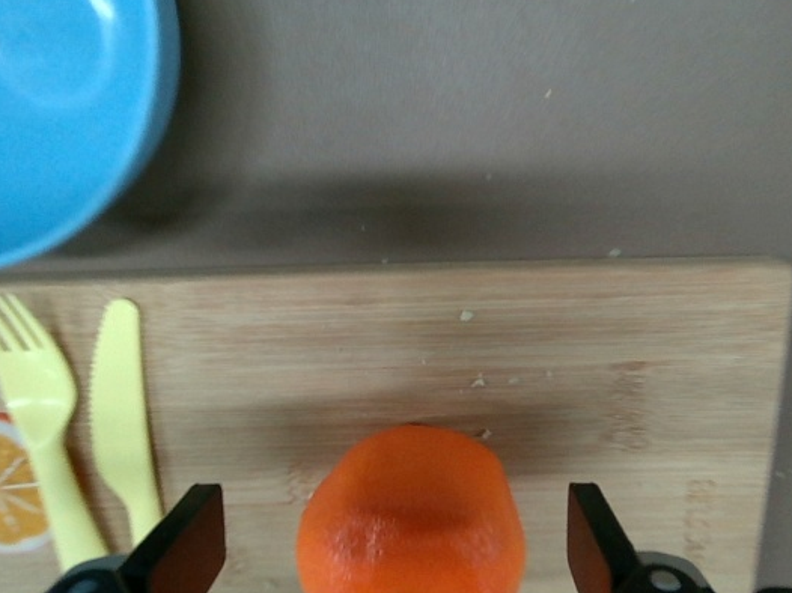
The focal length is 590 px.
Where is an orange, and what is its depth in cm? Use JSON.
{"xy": [410, 541], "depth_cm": 16.3}
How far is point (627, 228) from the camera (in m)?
0.210
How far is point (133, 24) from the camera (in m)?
0.169
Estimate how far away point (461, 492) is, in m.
0.177
